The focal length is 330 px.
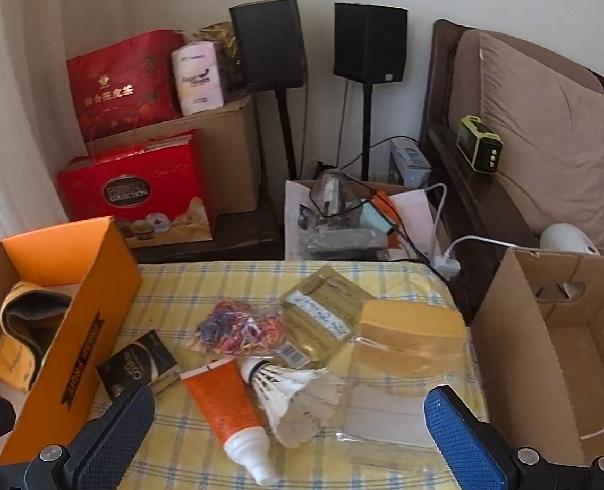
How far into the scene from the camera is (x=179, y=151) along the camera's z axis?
58.0 centimetres

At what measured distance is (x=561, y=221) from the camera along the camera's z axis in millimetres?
680

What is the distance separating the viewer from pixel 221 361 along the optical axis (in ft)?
0.917

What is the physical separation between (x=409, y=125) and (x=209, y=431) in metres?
1.043

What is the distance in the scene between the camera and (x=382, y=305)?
0.258 metres

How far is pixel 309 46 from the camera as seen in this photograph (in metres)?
0.843

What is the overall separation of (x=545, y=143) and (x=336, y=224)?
0.619 metres

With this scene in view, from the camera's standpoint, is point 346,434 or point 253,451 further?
point 346,434

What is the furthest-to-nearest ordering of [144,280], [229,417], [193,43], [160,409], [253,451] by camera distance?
[193,43]
[144,280]
[160,409]
[229,417]
[253,451]

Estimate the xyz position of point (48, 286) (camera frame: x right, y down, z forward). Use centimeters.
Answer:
(-37.5, 4.7, 37.5)

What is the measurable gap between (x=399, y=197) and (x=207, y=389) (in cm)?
66.2

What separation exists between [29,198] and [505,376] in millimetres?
768

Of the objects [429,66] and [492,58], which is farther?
[429,66]

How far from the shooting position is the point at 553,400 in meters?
0.187

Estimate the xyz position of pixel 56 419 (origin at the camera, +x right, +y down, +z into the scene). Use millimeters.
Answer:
(-198, 132, 177)

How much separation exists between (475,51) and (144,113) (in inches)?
33.18

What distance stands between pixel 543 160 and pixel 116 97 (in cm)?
101.6

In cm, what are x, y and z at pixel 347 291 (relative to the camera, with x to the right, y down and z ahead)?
(4.9, 4.9, 34.6)

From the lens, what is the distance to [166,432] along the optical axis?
0.743 feet

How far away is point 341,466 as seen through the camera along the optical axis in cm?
20.5

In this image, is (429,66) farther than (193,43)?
Yes

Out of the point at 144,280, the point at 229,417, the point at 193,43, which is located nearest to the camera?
the point at 229,417

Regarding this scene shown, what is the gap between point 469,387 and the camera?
252mm
